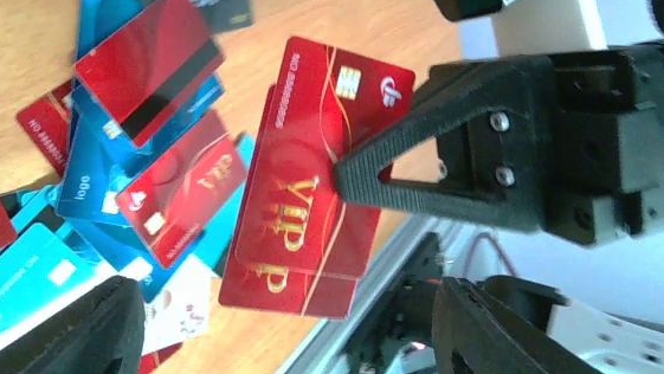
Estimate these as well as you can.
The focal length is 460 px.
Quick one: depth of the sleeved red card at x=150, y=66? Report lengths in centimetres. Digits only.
25.1

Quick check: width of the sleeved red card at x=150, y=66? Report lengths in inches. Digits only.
2.1

